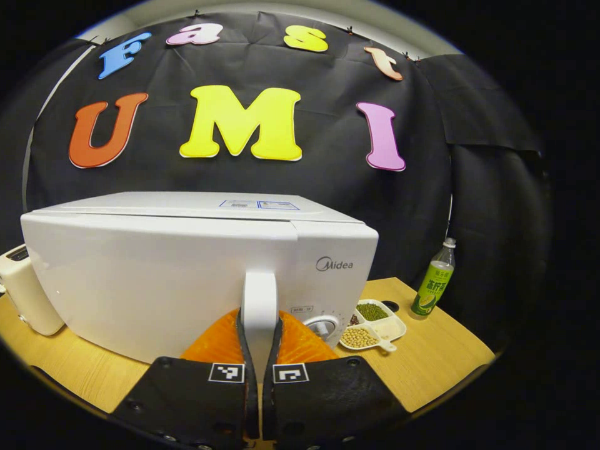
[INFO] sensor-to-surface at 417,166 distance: 61.3 centimeters.
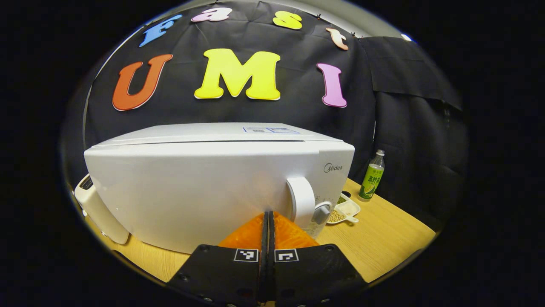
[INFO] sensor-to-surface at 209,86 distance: 40.4 centimeters.
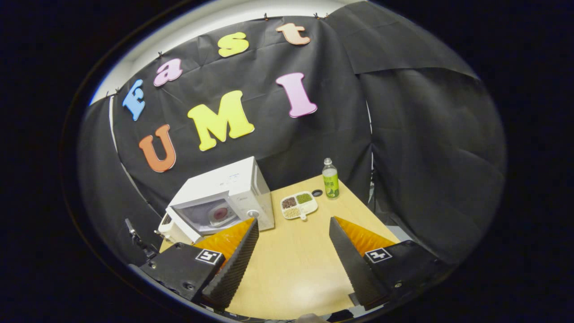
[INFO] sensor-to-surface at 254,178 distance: 52.4 centimeters.
